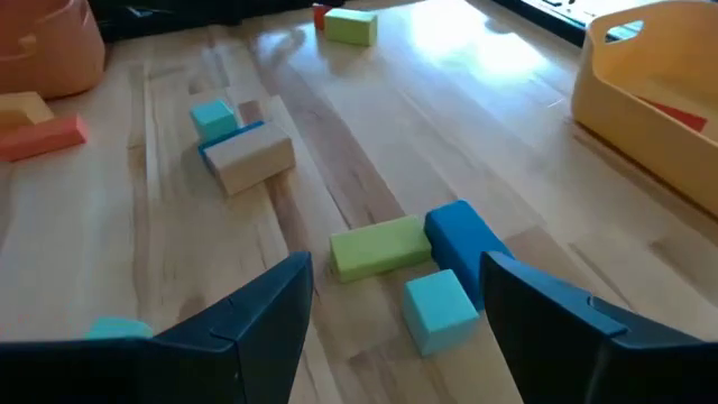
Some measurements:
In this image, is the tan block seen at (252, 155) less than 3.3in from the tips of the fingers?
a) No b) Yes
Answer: a) No
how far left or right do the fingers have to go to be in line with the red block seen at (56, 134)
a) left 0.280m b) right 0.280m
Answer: a) left 0.280m
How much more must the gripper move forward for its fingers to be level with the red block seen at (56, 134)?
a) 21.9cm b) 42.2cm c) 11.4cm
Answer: a) 21.9cm
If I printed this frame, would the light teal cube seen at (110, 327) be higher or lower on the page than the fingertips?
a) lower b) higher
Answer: a) lower
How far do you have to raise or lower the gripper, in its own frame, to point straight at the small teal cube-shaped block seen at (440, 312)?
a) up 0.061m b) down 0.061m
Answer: b) down 0.061m
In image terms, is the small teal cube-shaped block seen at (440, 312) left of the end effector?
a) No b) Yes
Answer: a) No
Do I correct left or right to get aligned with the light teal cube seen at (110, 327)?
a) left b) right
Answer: a) left
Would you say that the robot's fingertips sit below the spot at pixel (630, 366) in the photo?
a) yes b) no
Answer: b) no
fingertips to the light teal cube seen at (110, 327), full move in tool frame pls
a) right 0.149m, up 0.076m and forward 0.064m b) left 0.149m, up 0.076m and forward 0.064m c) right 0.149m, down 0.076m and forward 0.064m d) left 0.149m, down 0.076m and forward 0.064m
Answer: d) left 0.149m, down 0.076m and forward 0.064m
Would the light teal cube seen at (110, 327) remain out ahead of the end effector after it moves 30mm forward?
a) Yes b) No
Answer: a) Yes
